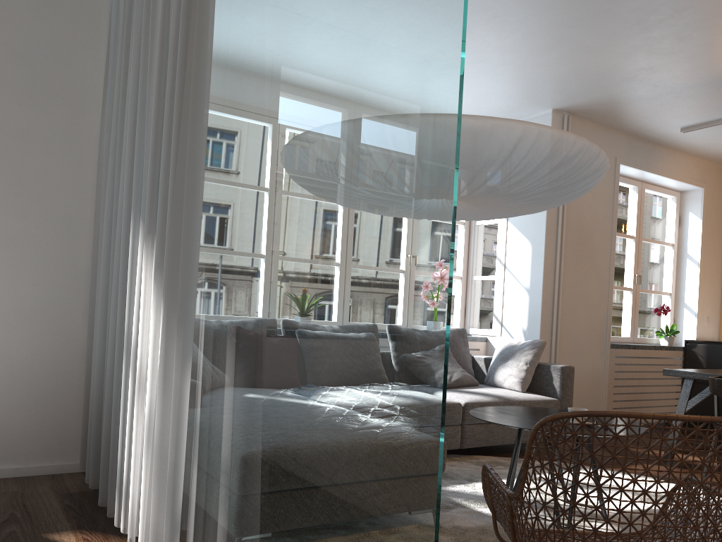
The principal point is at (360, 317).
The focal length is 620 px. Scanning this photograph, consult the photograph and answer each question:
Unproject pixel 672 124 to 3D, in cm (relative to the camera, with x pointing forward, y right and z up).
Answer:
(553, 276, 171)

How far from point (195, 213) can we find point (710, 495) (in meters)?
1.62

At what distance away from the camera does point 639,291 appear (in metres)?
6.42

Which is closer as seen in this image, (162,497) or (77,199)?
(162,497)

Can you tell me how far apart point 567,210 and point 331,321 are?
461 centimetres

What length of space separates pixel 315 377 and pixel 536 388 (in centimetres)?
373

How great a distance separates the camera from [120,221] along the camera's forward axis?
8.82 ft

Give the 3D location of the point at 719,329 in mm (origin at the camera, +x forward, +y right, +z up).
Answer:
(6833, 3929, -124)

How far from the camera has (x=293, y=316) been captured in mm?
1503

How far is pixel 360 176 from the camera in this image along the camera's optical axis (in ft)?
4.18

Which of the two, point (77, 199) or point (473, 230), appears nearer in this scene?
point (77, 199)

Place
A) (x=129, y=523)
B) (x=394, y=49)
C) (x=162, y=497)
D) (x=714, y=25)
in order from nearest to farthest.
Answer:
(x=394, y=49) < (x=162, y=497) < (x=129, y=523) < (x=714, y=25)

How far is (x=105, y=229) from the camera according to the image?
292 centimetres

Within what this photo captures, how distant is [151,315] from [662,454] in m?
4.21

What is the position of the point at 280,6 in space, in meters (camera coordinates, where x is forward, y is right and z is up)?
(1.65, -0.21, 0.83)

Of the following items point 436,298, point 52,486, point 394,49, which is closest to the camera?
point 436,298

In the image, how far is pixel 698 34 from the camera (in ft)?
12.7

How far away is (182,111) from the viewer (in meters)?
2.03

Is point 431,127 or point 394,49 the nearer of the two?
point 431,127

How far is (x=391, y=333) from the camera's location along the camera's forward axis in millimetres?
1156

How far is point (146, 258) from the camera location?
2260mm

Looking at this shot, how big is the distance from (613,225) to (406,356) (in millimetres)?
5261

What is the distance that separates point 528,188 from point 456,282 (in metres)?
31.1
